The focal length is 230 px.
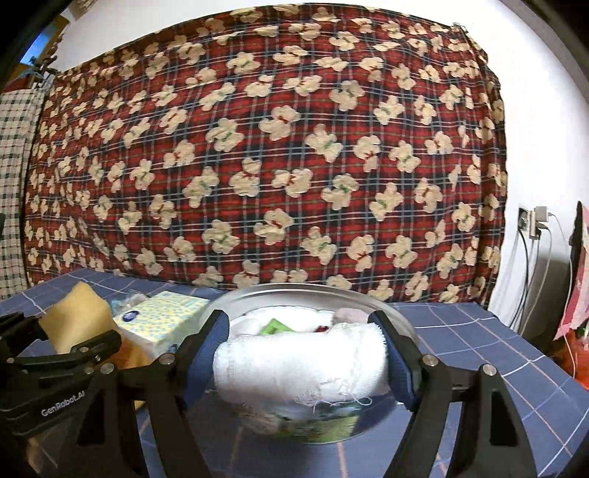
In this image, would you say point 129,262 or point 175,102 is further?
point 129,262

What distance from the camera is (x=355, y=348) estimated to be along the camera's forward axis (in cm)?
8.6

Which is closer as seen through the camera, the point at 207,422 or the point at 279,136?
the point at 207,422

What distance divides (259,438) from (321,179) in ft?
1.391

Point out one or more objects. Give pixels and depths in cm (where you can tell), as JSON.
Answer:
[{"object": "rolled white towel", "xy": [295, 368], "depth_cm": 8.2}, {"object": "tin", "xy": [388, 310]}]

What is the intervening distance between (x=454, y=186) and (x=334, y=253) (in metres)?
0.337

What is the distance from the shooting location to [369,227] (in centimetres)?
46.1

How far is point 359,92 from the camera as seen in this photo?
0.379 meters

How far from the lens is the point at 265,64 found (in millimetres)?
380

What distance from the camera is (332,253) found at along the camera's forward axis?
472mm

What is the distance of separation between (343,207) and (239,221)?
0.211 meters

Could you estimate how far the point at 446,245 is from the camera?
0.468m

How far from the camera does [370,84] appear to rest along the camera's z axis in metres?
0.374

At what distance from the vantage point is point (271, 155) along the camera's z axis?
408 mm

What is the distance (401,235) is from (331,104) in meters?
0.315

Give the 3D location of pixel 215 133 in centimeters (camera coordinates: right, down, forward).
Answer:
(-16.4, -24.1, 38.9)

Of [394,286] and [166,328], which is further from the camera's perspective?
[394,286]

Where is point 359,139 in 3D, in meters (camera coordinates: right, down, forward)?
(0.129, -0.234, 0.412)
